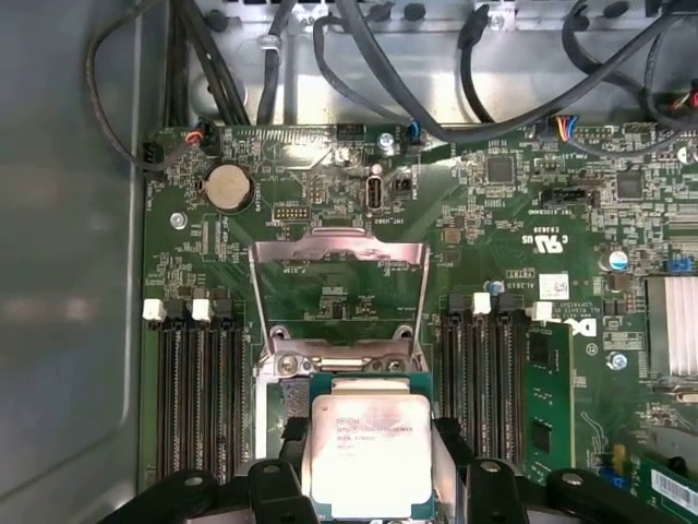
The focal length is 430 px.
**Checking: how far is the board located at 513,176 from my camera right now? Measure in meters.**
0.195 meters

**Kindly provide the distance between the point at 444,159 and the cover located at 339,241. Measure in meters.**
0.060 meters

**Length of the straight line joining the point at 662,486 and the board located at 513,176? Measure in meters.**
0.132 meters

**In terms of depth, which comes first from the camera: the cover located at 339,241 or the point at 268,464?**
the point at 268,464

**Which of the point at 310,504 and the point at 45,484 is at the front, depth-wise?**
the point at 310,504

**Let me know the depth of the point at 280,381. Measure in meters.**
0.188 meters

